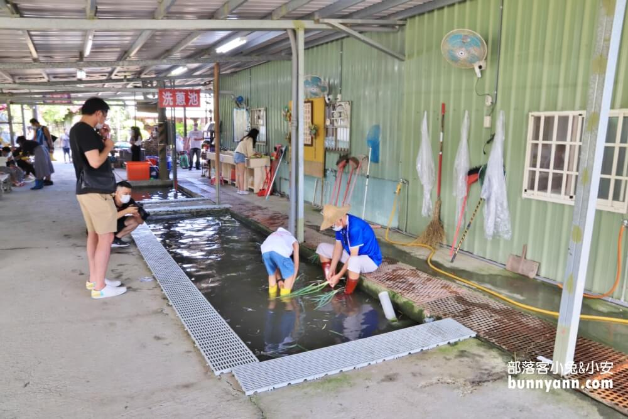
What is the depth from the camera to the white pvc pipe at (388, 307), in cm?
451.6
